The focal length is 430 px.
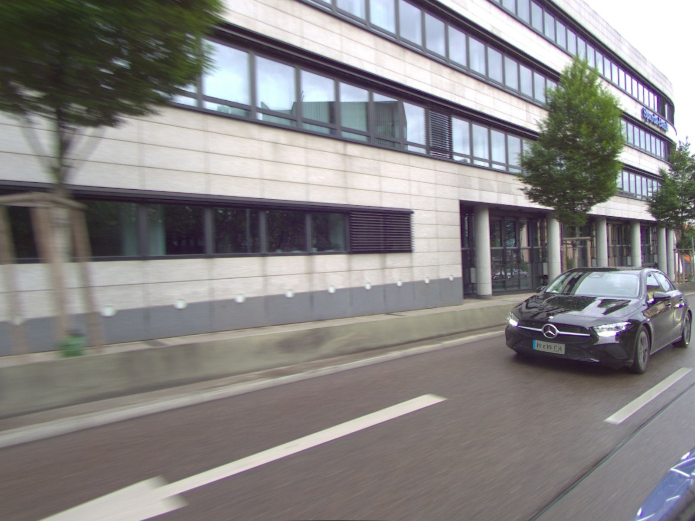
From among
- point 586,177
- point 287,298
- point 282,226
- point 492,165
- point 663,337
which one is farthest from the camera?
point 282,226

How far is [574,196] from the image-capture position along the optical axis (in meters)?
14.2

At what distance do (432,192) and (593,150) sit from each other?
5.23m

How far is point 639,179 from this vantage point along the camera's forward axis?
33.1 metres

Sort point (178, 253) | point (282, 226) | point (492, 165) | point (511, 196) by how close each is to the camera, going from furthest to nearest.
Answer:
1. point (282, 226)
2. point (511, 196)
3. point (492, 165)
4. point (178, 253)

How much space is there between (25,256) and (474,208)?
17.0 meters

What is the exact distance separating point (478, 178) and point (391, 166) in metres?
5.35

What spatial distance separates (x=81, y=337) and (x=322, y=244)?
6730mm

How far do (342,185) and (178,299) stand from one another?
5889 mm

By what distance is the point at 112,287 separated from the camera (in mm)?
8892

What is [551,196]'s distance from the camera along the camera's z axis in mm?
15099

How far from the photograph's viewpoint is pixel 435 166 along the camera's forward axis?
16211 mm

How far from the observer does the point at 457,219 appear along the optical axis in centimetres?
1712

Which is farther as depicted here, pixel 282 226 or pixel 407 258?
pixel 282 226

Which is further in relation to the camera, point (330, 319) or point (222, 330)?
point (330, 319)

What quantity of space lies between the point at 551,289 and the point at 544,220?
19620 mm

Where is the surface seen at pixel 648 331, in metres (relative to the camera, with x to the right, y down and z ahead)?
(4.18, 0.95, 6.10)

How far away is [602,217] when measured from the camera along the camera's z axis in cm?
2949

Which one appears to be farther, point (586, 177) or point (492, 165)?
point (492, 165)

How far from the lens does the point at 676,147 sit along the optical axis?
24851mm

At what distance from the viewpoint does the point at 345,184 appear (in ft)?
43.4

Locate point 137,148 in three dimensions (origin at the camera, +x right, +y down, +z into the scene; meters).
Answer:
(-4.57, -2.36, 9.28)

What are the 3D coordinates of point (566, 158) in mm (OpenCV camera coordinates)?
(7198, -3238, 14322)
